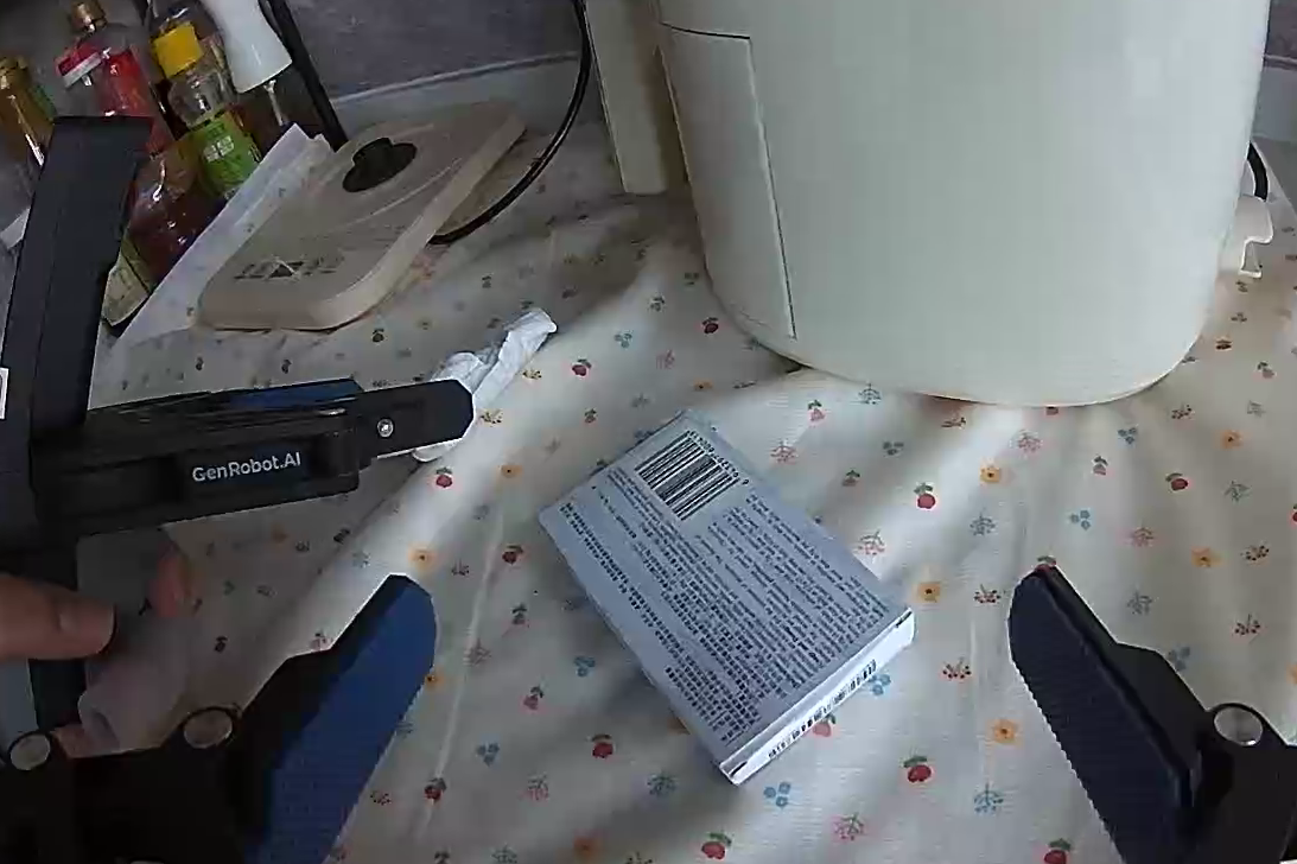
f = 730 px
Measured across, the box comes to 6.2 centimetres.
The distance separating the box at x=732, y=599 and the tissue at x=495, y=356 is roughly 13.1 centimetres.
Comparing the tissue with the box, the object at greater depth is the tissue.
